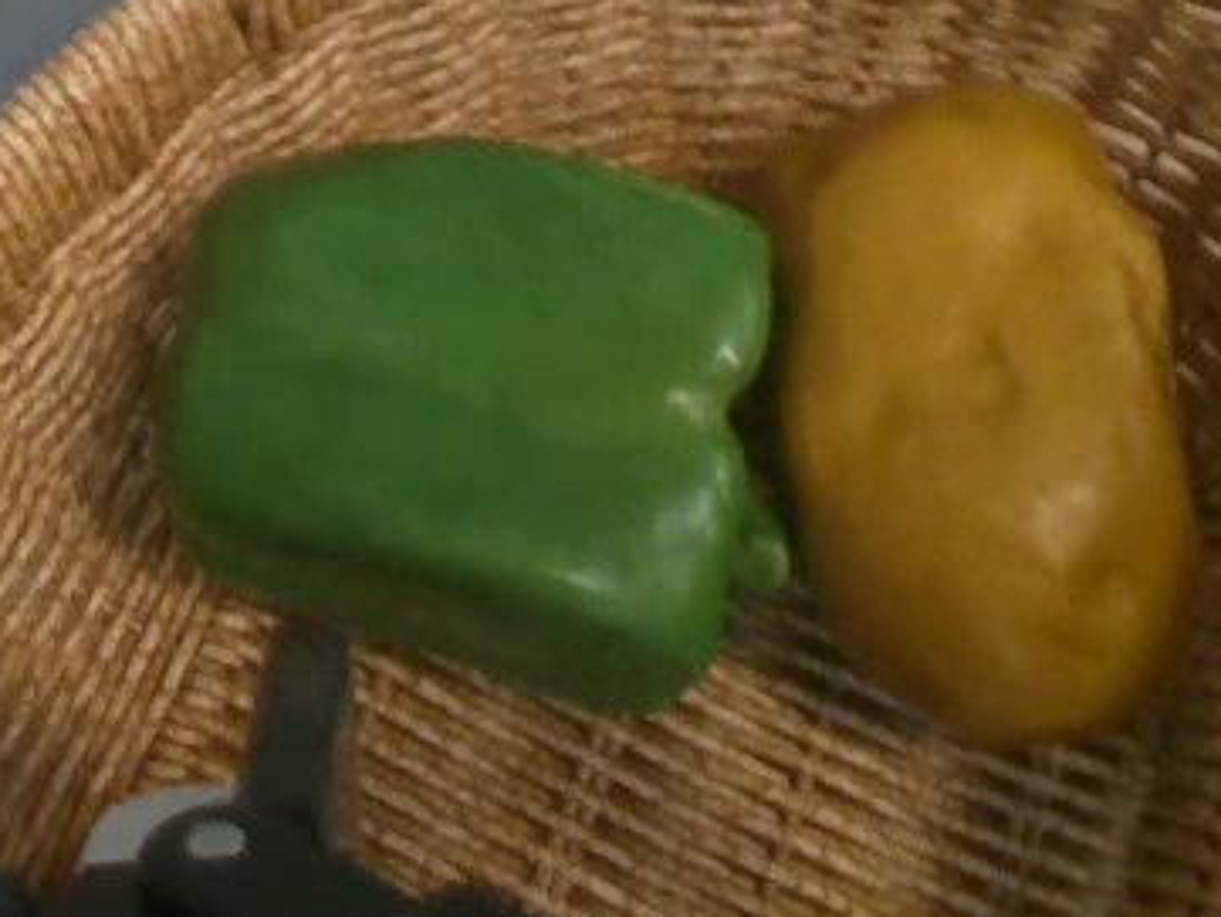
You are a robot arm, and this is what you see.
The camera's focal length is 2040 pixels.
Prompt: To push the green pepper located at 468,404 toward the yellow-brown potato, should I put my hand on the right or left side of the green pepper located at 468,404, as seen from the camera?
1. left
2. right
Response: 1

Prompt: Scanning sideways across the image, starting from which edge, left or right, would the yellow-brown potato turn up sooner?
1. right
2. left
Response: 1

